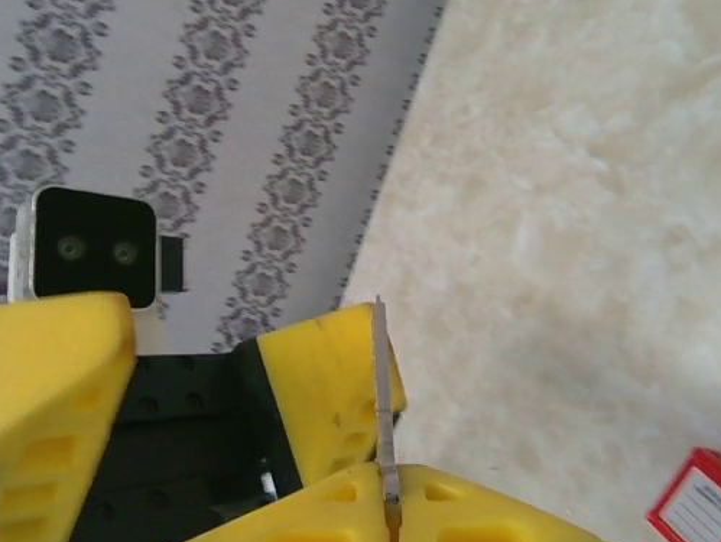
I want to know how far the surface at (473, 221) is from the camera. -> 0.481 m
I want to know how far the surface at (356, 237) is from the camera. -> 0.732 m
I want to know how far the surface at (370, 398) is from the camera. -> 0.160 m
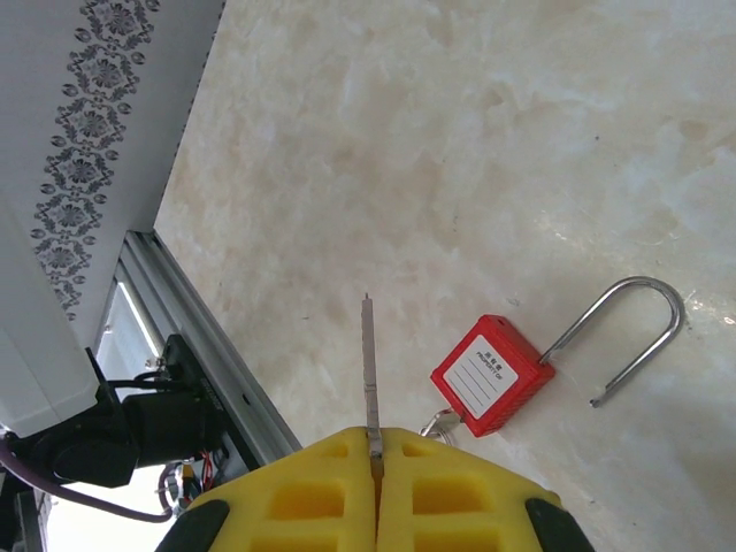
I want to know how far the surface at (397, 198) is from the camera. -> 0.283 m
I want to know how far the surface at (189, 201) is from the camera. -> 0.484 m
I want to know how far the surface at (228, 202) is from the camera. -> 0.426 m
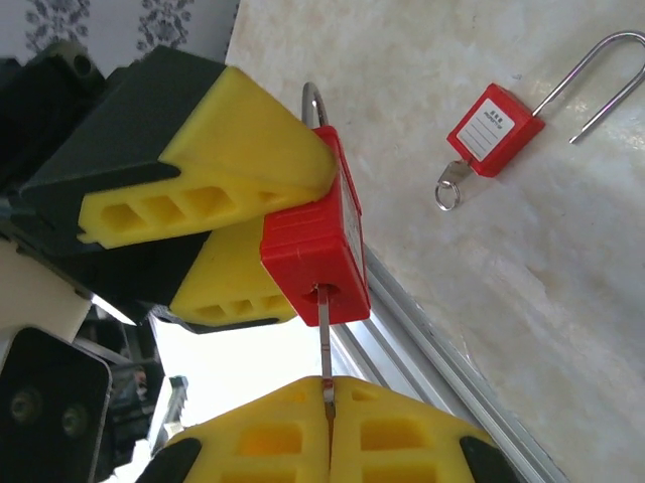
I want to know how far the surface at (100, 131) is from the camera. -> 0.096 m
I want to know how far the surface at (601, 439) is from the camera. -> 0.223 m
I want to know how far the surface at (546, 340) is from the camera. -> 0.243 m
